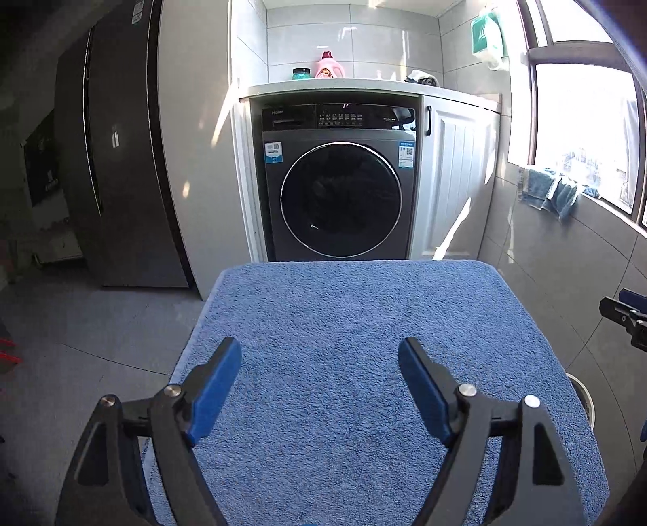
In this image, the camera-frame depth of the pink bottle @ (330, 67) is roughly 1054 millimetres.
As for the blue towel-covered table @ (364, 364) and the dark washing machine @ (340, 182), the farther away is the dark washing machine.
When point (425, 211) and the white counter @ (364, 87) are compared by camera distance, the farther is point (425, 211).
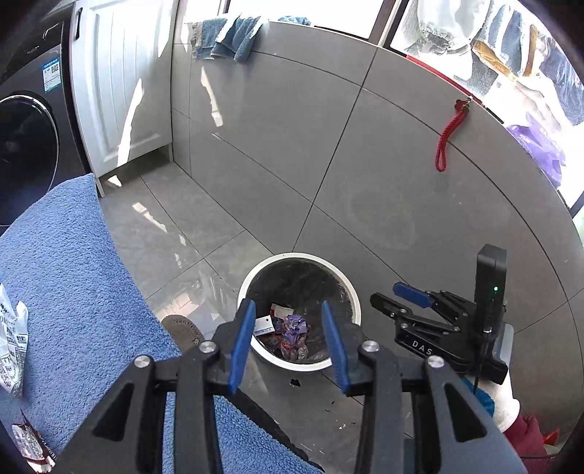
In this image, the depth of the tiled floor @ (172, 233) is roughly 749 millimetres.
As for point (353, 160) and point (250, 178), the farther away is point (250, 178).
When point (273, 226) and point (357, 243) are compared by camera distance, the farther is point (273, 226).
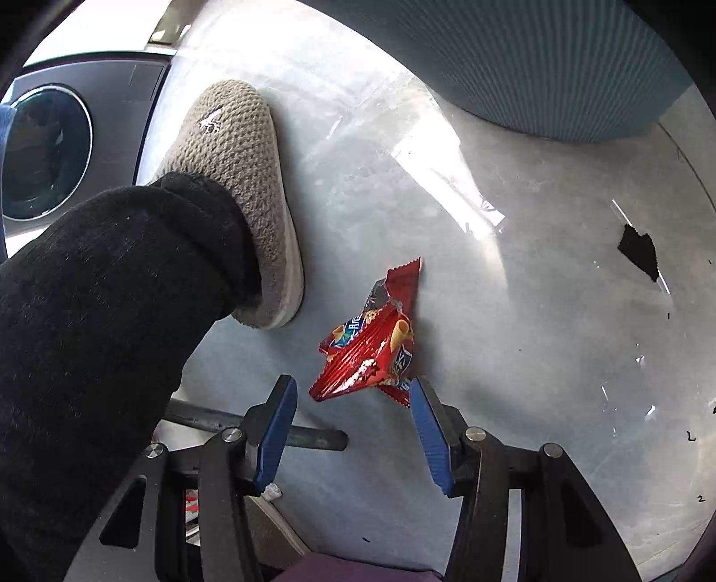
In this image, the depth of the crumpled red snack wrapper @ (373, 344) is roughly 134 millimetres.
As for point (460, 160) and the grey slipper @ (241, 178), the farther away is the grey slipper @ (241, 178).
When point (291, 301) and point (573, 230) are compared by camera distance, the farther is point (291, 301).
